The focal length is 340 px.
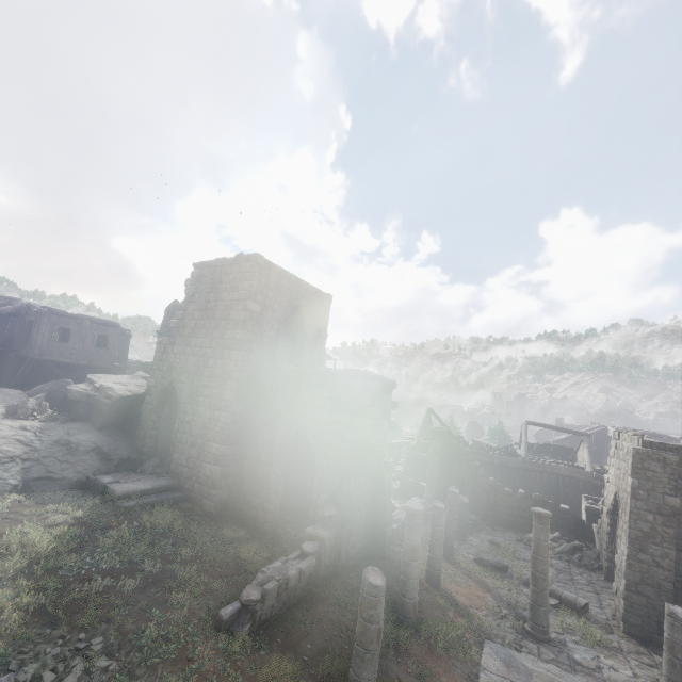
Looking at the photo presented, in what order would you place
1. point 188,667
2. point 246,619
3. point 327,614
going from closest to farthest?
point 188,667 < point 246,619 < point 327,614

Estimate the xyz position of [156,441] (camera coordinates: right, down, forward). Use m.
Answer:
(-8.56, 4.66, 15.79)

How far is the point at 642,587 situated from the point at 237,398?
16.3 metres

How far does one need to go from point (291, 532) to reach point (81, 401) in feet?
38.4

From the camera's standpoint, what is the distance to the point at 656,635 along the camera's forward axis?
11758 mm

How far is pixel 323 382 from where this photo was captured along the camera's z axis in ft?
41.9

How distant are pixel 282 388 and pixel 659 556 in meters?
14.8

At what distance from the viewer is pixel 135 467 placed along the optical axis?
15273 millimetres

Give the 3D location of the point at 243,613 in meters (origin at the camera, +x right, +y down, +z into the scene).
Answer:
(-2.25, 6.29, 7.88)

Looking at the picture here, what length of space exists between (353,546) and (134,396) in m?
12.2

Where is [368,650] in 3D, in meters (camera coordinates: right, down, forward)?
(0.56, 6.34, 6.98)

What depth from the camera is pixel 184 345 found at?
617 inches

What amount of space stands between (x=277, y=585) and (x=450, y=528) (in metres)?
10.6

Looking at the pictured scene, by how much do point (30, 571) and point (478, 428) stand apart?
212 feet

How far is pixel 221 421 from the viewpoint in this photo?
530 inches

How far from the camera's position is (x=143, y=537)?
9891 mm

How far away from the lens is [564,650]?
35.3 feet

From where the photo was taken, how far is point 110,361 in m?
24.2

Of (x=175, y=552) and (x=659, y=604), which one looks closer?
(x=175, y=552)

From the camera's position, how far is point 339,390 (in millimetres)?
12344

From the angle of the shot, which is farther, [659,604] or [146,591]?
[659,604]

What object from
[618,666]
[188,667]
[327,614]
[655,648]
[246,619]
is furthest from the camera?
[655,648]

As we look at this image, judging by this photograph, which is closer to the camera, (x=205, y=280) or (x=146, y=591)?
(x=146, y=591)
